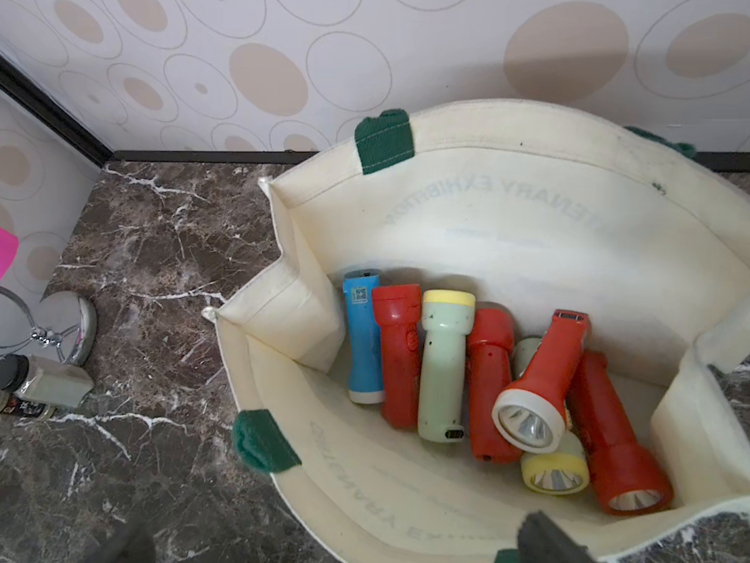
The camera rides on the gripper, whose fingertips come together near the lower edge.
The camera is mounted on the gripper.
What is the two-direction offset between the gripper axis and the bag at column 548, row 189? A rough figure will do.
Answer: right: 14 cm and up: 3 cm
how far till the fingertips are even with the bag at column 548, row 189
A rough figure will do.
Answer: approximately 22 cm
